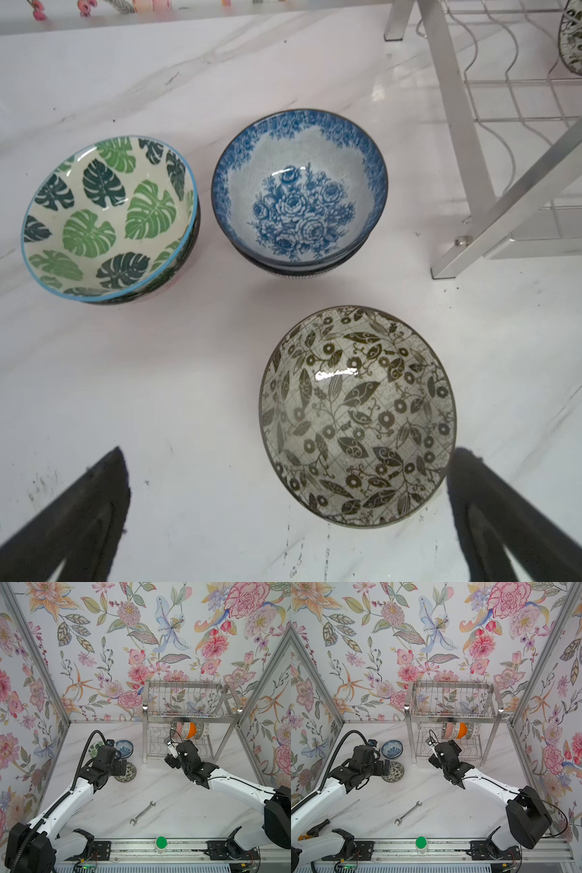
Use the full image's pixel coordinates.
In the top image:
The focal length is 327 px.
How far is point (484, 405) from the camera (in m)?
0.245
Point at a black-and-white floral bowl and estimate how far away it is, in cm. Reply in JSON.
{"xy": [357, 418], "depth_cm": 22.8}
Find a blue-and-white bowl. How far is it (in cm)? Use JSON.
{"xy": [300, 189], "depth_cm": 26.5}
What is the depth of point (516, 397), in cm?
24.7
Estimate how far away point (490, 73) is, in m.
0.339
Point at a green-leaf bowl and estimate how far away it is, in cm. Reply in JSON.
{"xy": [109, 217], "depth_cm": 26.3}
